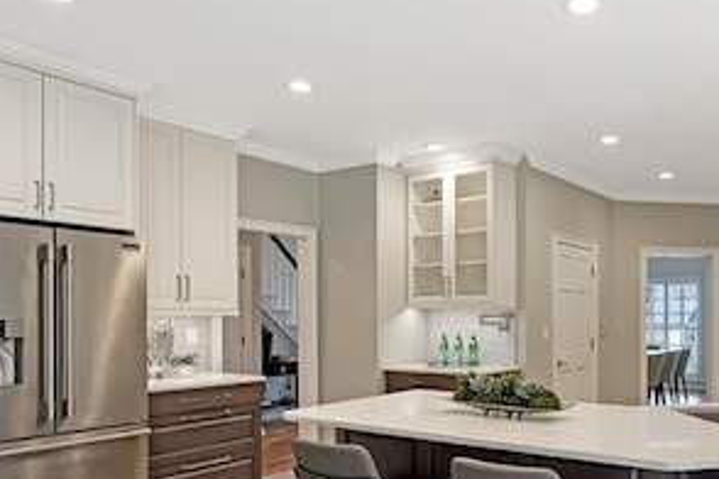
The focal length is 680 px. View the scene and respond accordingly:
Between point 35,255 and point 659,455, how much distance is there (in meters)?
3.07

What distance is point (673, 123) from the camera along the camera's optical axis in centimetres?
457

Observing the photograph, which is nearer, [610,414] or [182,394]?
[610,414]

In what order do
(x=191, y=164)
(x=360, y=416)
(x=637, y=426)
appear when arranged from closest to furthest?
(x=637, y=426) < (x=360, y=416) < (x=191, y=164)

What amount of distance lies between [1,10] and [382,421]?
8.20 ft

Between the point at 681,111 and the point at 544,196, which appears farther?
the point at 544,196

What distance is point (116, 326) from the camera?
13.0ft

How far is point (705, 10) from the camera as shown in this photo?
2.92 metres

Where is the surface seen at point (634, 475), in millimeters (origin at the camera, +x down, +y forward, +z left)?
(780, 2050, -908)

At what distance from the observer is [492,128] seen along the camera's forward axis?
4.99m

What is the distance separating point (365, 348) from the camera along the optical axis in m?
5.71

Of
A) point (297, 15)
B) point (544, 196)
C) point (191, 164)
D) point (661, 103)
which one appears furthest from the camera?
point (544, 196)

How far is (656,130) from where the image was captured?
477 cm

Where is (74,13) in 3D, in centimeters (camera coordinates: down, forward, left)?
(-96, 353, 119)

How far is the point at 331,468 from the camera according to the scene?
2.32 meters

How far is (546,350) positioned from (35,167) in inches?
156

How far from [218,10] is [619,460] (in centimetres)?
263

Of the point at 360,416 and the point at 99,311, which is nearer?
the point at 360,416

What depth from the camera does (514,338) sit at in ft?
18.3

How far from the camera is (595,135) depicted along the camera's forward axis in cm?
502

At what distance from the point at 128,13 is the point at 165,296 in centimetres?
191

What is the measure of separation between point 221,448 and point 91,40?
247 centimetres

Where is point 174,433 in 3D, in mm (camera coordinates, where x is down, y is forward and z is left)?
(1205, 4357, 1075)
